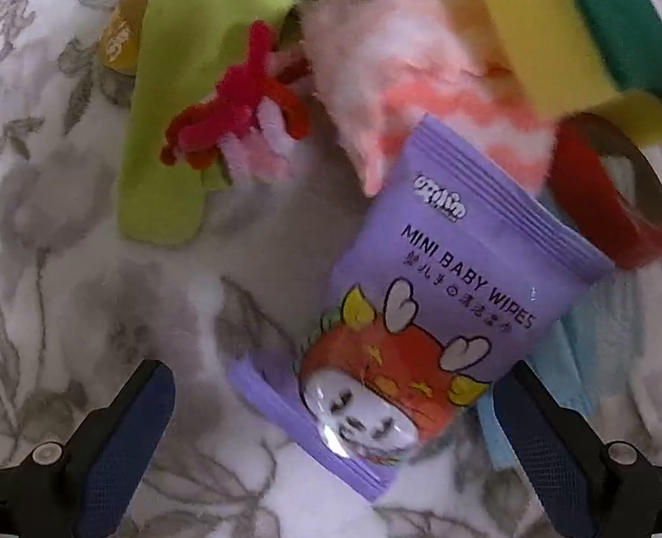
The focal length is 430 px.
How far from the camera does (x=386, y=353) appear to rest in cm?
10.2

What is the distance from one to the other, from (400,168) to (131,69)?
0.369ft

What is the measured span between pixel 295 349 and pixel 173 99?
0.303 ft

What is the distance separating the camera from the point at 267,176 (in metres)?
0.13

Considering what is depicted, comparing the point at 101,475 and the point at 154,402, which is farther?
the point at 154,402

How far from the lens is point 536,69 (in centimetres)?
8.7

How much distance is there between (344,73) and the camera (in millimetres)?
86

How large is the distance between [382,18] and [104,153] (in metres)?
0.12

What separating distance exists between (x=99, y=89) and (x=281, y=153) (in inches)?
3.77

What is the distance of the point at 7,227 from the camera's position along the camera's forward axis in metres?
0.15

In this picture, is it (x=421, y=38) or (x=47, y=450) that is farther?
(x=421, y=38)

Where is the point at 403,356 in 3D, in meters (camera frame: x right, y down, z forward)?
(0.017, 0.021, 0.101)

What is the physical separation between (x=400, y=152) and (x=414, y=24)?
0.03 metres

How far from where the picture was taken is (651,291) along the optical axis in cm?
13.0

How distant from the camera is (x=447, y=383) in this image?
0.10m

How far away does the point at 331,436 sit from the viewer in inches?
4.37

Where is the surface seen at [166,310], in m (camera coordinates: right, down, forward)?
(-0.056, 0.015, 0.140)

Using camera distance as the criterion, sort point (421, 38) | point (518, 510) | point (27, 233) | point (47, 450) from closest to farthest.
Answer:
1. point (47, 450)
2. point (421, 38)
3. point (518, 510)
4. point (27, 233)

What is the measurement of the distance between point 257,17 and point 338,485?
165 millimetres

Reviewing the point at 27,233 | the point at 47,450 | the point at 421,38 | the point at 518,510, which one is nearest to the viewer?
the point at 47,450

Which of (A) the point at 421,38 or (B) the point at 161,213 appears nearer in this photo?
(A) the point at 421,38

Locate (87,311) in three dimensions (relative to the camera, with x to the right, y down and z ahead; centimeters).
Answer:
(-9.1, 1.7, 14.2)

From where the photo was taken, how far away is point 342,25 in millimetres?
93
